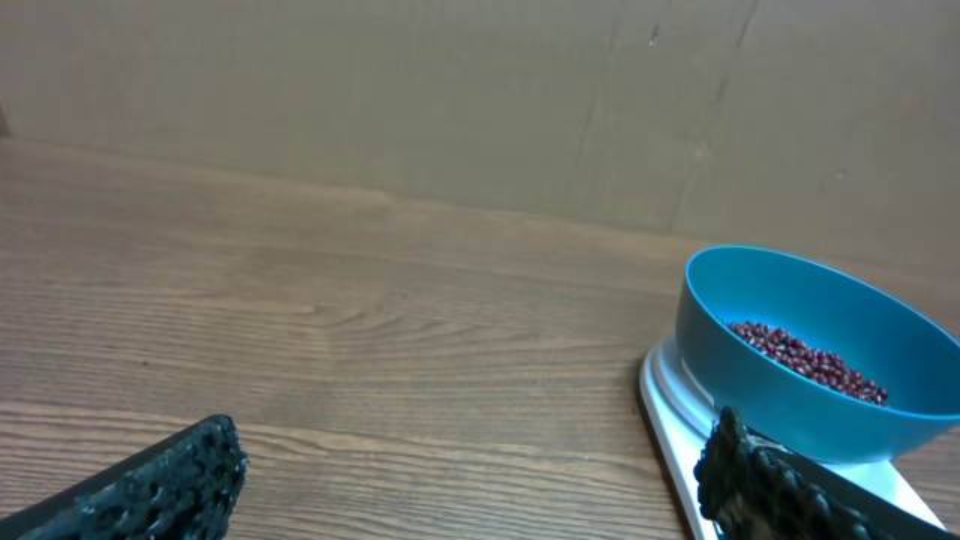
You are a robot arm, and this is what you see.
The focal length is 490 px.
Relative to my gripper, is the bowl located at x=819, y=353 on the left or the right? right
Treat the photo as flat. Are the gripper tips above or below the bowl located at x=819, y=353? below
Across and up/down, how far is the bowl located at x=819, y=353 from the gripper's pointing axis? 249mm right, 138mm down
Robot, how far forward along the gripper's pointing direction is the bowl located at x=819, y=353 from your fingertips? 222mm
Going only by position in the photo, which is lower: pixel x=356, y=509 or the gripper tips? pixel x=356, y=509
